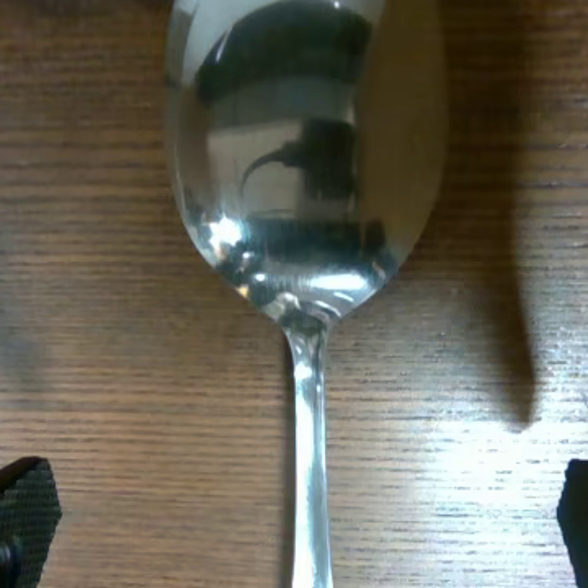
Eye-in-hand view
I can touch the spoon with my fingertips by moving 0.0 cm to the right, 6.7 cm up and 0.9 cm forward.
